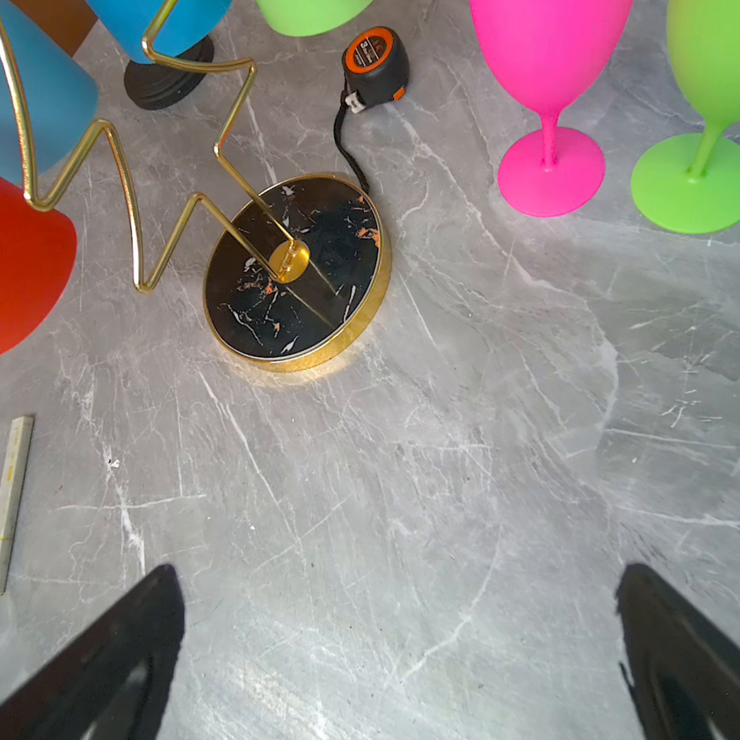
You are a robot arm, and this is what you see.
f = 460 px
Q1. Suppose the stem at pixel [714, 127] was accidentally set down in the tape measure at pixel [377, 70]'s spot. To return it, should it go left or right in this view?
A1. right

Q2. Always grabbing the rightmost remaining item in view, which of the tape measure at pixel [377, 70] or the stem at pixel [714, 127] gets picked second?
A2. the tape measure

